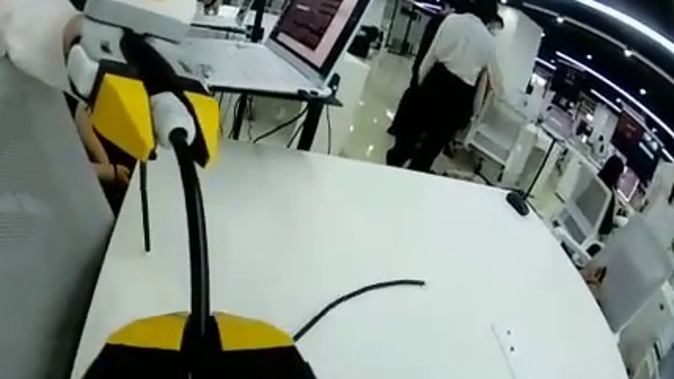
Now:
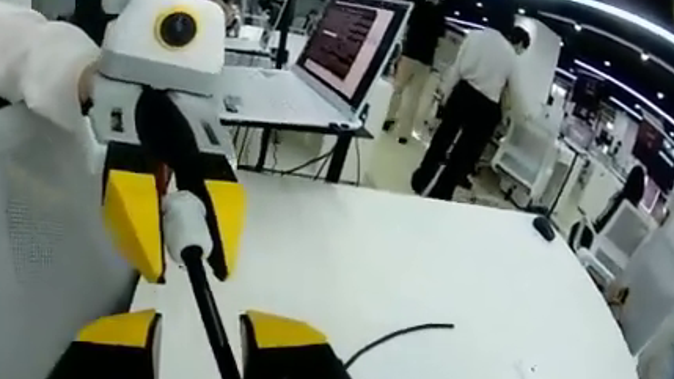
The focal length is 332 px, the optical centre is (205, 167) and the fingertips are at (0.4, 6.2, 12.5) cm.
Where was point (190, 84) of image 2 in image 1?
[167, 30]
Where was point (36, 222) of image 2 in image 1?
[15, 176]
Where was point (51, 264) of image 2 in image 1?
[28, 221]
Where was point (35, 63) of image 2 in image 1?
[18, 21]
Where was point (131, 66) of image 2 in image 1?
[116, 10]
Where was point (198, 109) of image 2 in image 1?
[174, 52]
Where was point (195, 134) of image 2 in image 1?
[172, 65]
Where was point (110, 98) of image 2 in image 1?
[98, 33]
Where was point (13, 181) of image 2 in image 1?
out of view
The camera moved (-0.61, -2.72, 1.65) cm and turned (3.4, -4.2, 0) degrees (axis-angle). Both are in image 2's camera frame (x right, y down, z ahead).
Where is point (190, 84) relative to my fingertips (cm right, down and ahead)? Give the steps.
Match in image 1: (167, 30)
Lens distortion: too large to triangulate
Depth by eye ≈ 20.1 cm
Right of the camera ≈ -0.9 cm
Down from the camera ≈ -5.2 cm
From the fingertips = (right, down, depth) - fingertips = (-0.9, -5.2, 20.1) - (0.4, 6.2, 12.5) = (-1.3, -11.4, 7.6) cm
Would the fingertips close on that exact spot? no
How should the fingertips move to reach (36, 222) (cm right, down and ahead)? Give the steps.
Match in image 1: (15, 176)
Lens distortion: too large to triangulate
Depth by eye ≈ 27.6 cm
Right of the camera ≈ -15.6 cm
Down from the camera ≈ 5.0 cm
From the fingertips = (right, down, depth) - fingertips = (-15.6, 5.0, 27.6) - (0.4, 6.2, 12.5) = (-16.0, -1.2, 15.1) cm
Would the fingertips close on that exact spot? no
